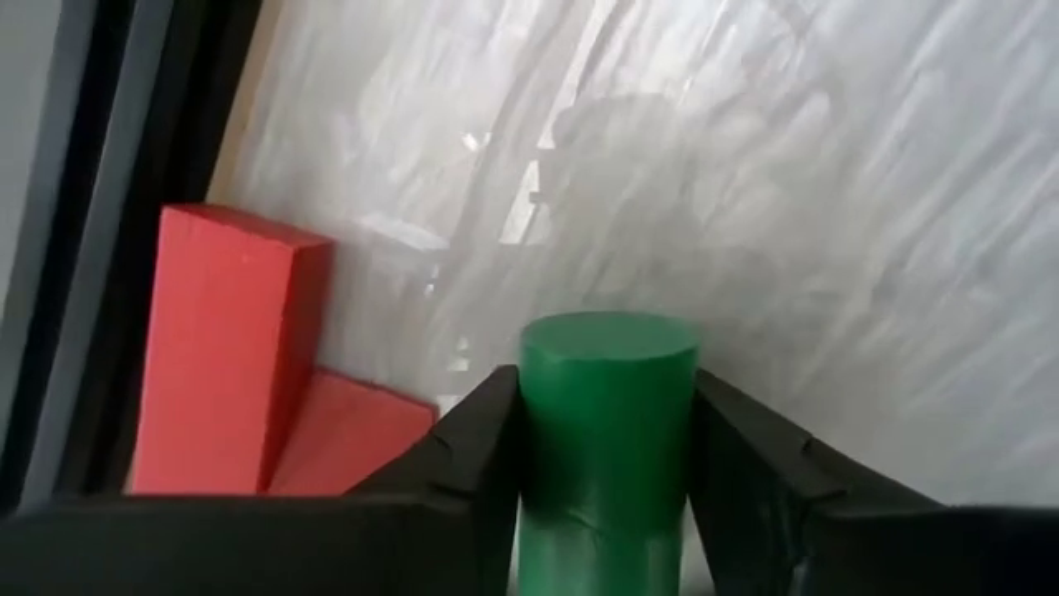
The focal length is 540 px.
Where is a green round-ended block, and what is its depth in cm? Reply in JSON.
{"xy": [608, 361], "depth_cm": 8.0}
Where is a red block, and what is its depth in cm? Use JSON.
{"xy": [244, 267], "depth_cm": 9.6}
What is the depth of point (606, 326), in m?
0.096
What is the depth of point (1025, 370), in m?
0.099
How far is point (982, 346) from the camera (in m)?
0.099
